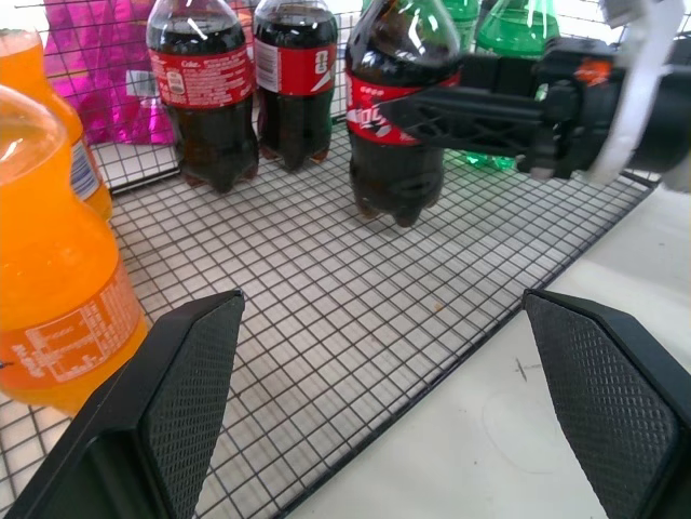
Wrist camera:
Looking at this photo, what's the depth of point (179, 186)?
Around 0.329 m.
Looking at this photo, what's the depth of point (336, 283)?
Around 0.263 m.
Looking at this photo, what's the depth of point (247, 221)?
Around 0.303 m.
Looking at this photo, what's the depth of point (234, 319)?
Around 0.099 m.
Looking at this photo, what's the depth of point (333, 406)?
Around 0.202 m.
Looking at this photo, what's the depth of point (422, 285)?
Around 0.265 m.
